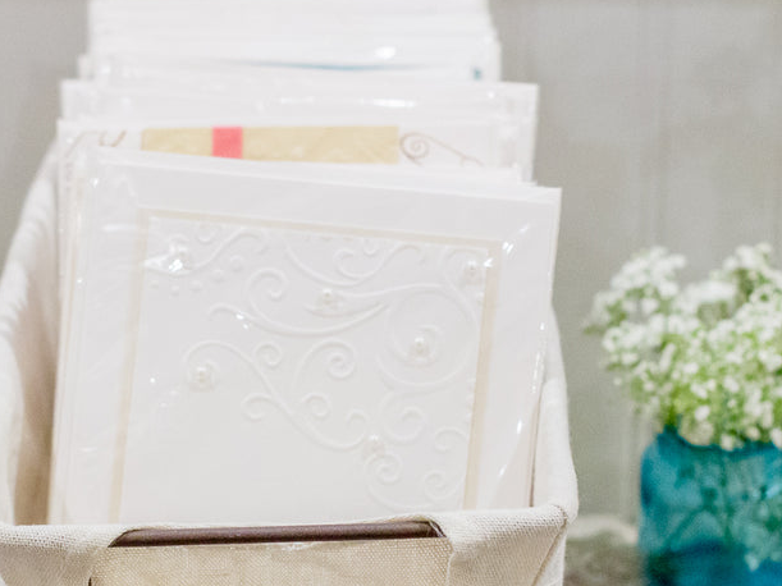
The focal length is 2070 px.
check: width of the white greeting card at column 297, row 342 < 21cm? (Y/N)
Y
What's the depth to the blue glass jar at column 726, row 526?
79.2cm
